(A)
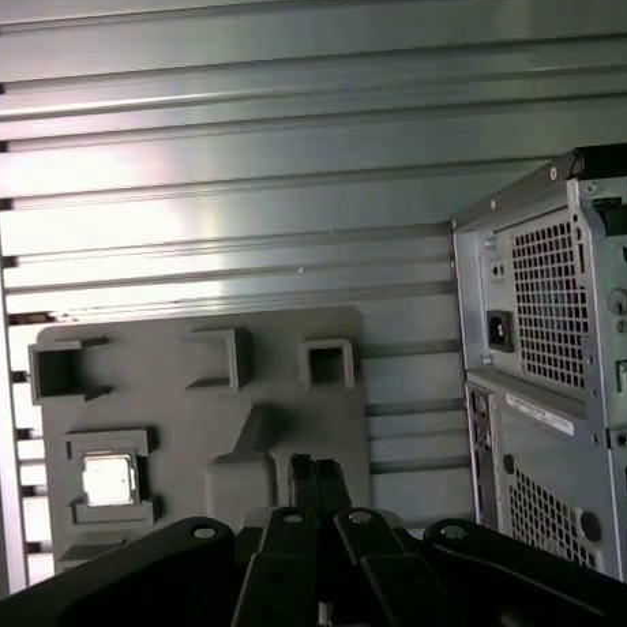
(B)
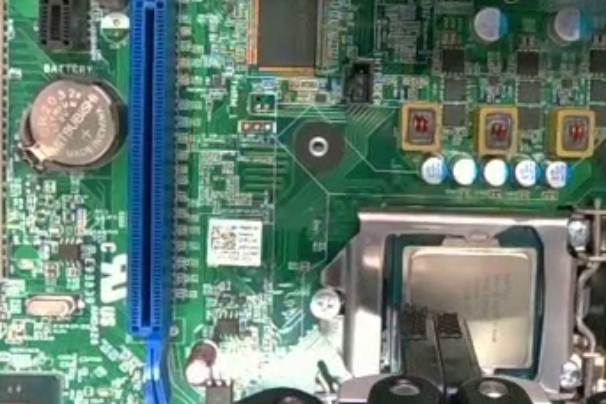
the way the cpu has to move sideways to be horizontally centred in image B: left.
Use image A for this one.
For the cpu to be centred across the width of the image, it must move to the right.
